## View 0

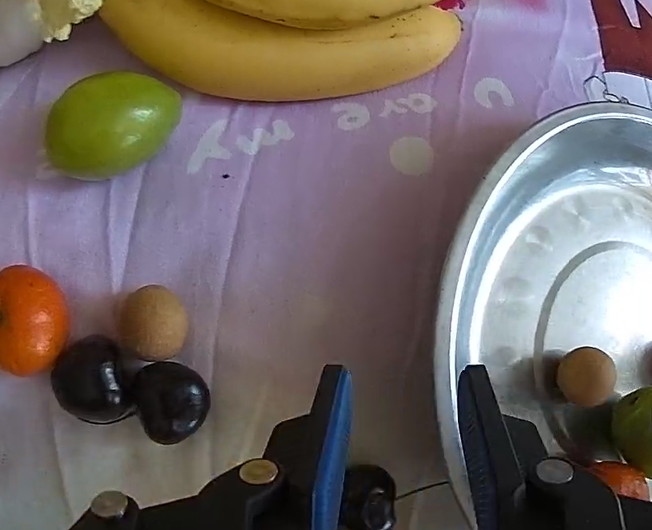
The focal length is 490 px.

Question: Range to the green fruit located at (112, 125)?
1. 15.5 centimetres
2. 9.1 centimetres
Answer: 1

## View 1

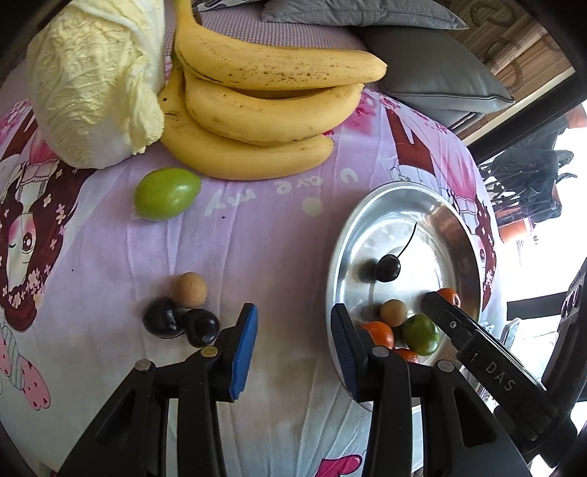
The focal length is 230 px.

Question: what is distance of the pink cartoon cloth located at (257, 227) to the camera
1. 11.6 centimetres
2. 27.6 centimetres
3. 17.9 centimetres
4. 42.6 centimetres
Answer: 3

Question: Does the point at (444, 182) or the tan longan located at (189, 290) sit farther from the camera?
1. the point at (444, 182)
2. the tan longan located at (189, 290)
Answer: 1

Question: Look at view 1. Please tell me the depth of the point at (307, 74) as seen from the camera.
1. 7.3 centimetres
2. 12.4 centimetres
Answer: 2

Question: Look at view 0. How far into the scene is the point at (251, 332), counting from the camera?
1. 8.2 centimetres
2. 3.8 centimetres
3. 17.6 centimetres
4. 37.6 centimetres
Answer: 3

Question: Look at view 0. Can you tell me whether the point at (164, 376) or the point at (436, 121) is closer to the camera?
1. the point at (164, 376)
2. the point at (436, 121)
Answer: 1

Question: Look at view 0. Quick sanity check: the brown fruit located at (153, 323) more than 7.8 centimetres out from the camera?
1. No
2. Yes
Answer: 2

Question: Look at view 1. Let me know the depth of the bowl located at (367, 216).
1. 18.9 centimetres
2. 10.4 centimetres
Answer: 1

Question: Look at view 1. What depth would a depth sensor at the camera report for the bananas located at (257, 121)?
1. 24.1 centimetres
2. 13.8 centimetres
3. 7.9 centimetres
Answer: 2

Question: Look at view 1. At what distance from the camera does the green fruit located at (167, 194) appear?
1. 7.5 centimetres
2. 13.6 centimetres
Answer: 2

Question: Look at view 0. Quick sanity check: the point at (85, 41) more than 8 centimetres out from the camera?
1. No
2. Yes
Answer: 2

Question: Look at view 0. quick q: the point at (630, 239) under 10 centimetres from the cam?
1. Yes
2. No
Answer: 2

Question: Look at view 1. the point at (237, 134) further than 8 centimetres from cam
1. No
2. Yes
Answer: 2

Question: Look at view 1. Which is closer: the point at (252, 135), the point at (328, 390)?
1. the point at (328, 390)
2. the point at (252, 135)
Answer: 2

